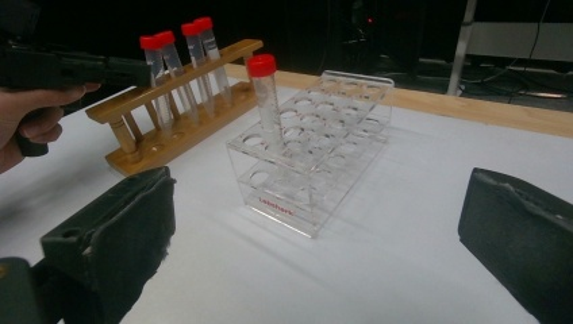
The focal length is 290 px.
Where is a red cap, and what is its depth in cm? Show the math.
Location: (261, 64)
Edges: (247, 65), (275, 65)
Size in pixels = 275 - 247 = 28 px
Real size ≈ 2.0 cm
Depth = focal length × real size / size in pixels = 290 × 2.0 / 28 = 20.7 cm
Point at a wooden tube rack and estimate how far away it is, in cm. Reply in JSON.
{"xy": [147, 150], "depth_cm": 35.3}
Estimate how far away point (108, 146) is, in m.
0.41
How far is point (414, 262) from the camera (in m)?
0.21
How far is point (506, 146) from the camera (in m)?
0.30
